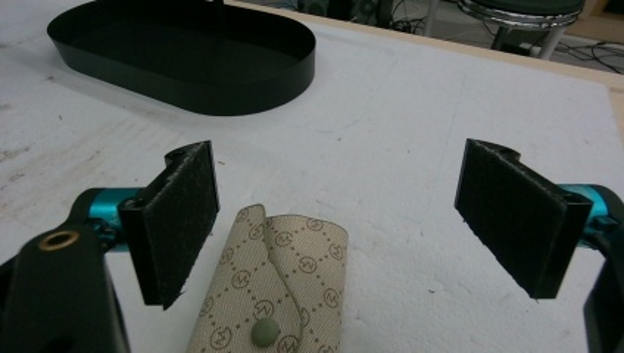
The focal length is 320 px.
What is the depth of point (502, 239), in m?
0.087
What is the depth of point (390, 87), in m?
0.302
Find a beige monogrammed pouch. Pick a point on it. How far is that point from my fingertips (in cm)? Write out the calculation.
Where the fingertips would meet: pixel (336, 194), depth ≈ 11.2 cm
Beige monogrammed pouch: pixel (278, 280), depth ≈ 13.6 cm
Forward = object depth − fingertip depth = 13.6 − 11.2 = 2.4 cm
Right of the fingertips ≈ -2.3 cm
Down from the fingertips ≈ 3.8 cm
Distance = √(forward² + right² + down²) = √(2.4² + (-2.3)² + 3.8²) = 5.0 cm
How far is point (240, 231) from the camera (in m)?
0.158
